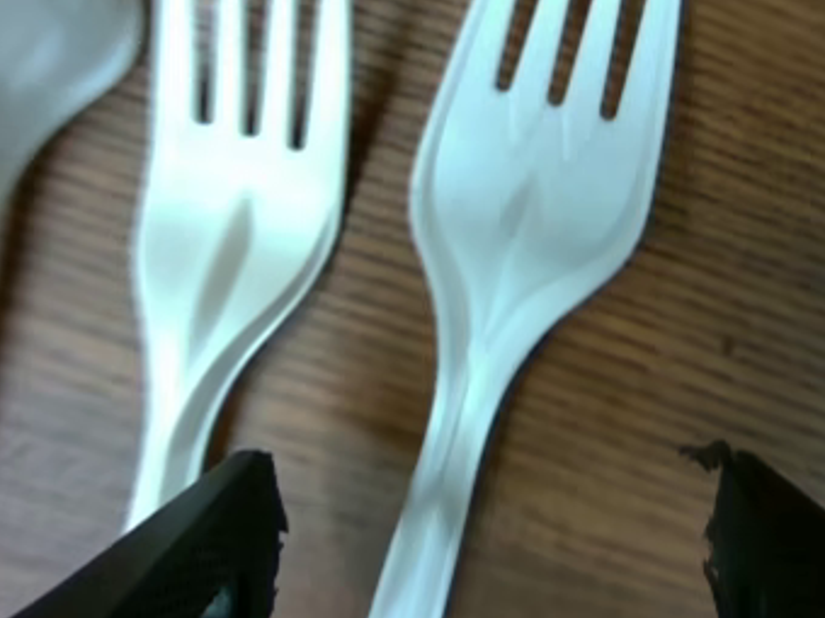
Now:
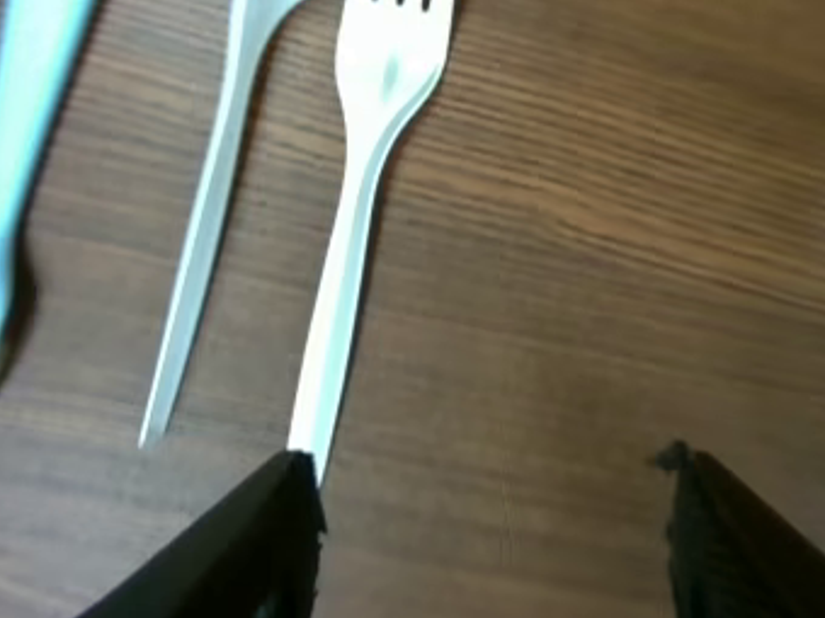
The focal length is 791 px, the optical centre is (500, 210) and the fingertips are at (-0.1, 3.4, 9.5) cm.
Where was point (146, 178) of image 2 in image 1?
out of view
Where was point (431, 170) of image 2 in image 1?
[308, 415]
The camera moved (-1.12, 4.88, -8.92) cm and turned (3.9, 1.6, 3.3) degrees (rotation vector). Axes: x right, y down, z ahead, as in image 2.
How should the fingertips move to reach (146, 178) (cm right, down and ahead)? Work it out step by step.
Same point in image 1: out of view, so can't triangulate
Depth by eye ≈ 19.9 cm
Right of the camera = (x − centre x) × depth / focal length = (146 − 500) × 19.9 / 791 = -8.9 cm
Down from the camera = (y − centre y) × depth / focal length = (178 − 210) × 19.9 / 791 = -0.8 cm
From the fingertips = (right, down, depth) − fingertips = (-8.9, -0.8, 19.9) − (-0.1, 3.4, 9.5) = (-8.8, -4.2, 10.4) cm
Would closing now pinch that exact spot? no
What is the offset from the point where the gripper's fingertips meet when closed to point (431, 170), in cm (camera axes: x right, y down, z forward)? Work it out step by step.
Same point in image 1: (308, 415)
Lens distortion: small
With the camera's turn undone = (308, 415) rotated by (-3.9, -1.6, -3.3) degrees = (294, 487)
Shift in y = 487 − 170 = 317 px
Pixels from centre = 487 − 210 = 277 px
Depth = (focal length × move down − pixels from centre × move ahead) / shift = (791 × 4.88 − 277 × (-8.92)) / 317 = (3860.08 − (-2470.84)) / 317 = 6330.92 / 317 = 20.0 cm
Right of the camera = (x − centre x) × depth / focal length = (431 − 500) × 20.0 / 791 = -1.7 cm
Down from the camera = (y − centre y) × depth / focal length = (170 − 210) × 20.0 / 791 = -1.0 cm
From the fingertips = (right, down, depth) − fingertips = (-1.7, -1.0, 20.0) − (-0.1, 3.4, 9.5) = (-1.6, -4.4, 10.5) cm
Would closing now pinch that exact spot? no
